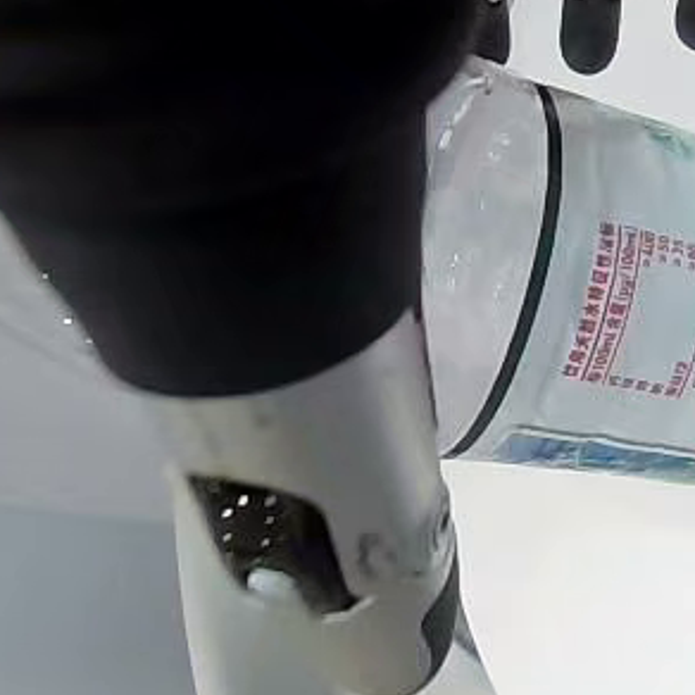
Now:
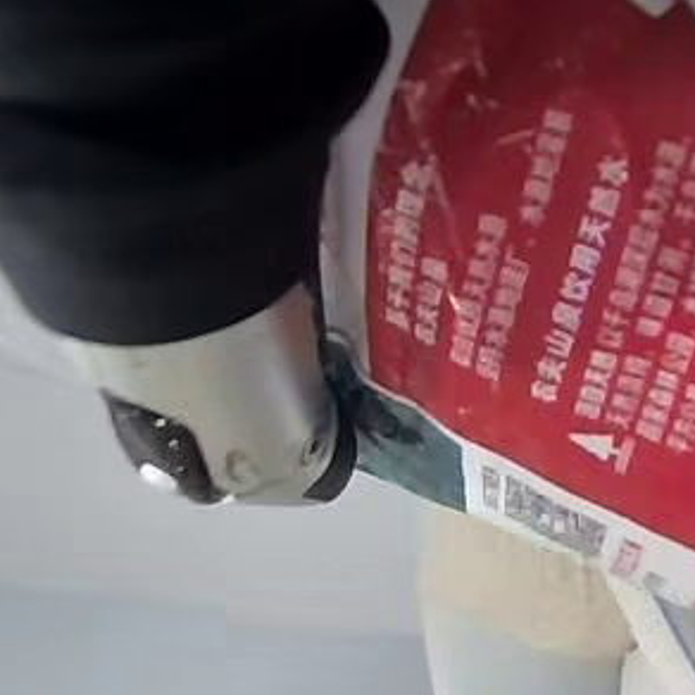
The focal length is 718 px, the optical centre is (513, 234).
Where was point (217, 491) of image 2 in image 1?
on the gripper
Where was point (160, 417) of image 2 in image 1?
on the gripper
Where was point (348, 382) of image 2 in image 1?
on the gripper
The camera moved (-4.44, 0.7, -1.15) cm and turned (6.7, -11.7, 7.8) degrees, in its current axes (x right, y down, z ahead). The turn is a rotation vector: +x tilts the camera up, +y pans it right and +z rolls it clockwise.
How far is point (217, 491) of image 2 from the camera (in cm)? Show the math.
In image 1: it moves with the camera, so can't triangulate
Estimated depth ≈ 8.5 cm
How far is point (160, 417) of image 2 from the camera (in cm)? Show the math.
In image 1: it moves with the camera, so can't triangulate
Estimated depth ≈ 7.4 cm
